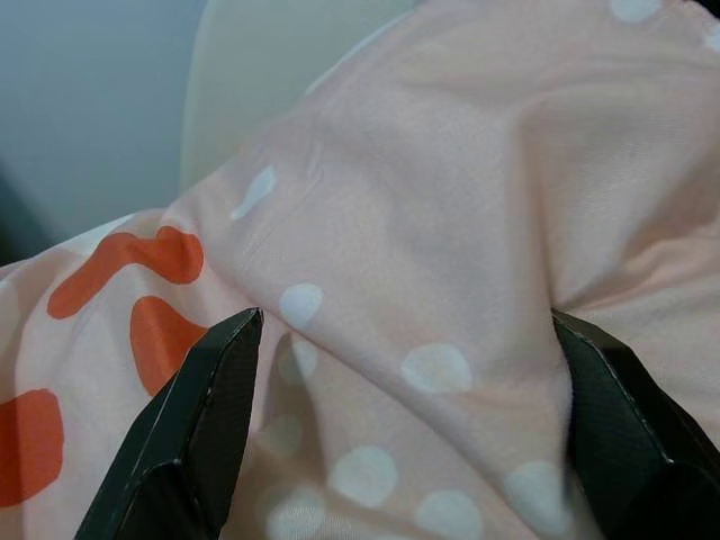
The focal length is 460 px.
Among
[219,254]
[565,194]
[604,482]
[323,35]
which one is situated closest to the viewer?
[604,482]

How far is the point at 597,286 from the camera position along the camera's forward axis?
0.102 meters

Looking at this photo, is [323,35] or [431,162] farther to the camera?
[323,35]

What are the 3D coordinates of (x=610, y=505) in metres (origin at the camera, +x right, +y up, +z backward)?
(0.043, -0.041, -0.078)

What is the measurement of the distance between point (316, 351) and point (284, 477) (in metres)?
0.029

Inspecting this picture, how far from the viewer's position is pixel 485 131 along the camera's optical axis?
0.340 feet

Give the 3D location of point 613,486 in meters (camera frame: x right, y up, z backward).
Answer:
(0.043, -0.038, -0.077)

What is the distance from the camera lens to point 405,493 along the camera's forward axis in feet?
0.311

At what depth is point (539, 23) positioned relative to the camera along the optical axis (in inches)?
4.91

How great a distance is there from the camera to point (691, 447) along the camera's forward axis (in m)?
0.068

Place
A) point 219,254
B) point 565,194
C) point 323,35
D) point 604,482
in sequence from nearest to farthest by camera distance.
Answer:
point 604,482 → point 565,194 → point 219,254 → point 323,35

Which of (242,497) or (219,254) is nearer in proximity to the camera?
(242,497)

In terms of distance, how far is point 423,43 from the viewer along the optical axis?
0.452 feet

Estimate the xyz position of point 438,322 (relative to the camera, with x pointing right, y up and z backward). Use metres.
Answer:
(0.017, -0.012, -0.099)

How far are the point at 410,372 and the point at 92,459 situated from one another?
79 mm

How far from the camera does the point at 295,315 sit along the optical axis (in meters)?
0.114

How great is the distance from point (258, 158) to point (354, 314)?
8.4cm

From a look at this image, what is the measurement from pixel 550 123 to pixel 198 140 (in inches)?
12.07

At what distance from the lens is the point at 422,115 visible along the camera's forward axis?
11.4 cm

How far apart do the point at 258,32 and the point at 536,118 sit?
0.919 feet

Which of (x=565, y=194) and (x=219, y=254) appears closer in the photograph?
(x=565, y=194)

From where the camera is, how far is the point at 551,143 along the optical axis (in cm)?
10.3
